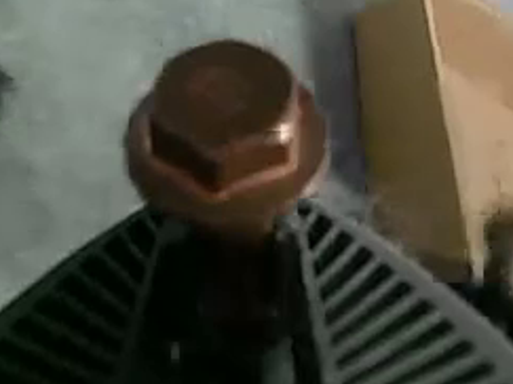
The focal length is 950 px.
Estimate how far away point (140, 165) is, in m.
0.108
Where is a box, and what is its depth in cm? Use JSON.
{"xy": [486, 123], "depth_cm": 40.4}
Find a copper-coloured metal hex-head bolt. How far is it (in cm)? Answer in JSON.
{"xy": [229, 148], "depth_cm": 10.1}
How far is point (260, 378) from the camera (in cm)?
12.5
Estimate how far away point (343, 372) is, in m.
0.092
